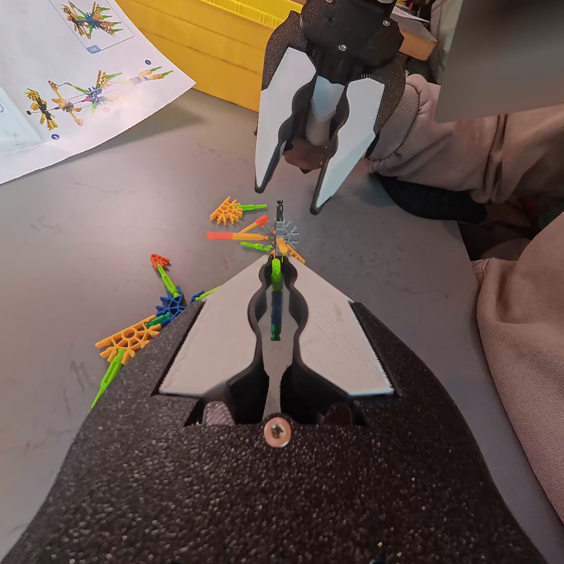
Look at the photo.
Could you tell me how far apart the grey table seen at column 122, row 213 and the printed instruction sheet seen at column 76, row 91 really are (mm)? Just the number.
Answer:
169
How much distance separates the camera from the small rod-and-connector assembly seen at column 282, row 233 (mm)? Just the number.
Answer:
130
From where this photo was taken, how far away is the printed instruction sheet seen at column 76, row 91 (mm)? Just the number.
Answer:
259
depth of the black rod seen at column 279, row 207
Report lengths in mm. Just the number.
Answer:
133
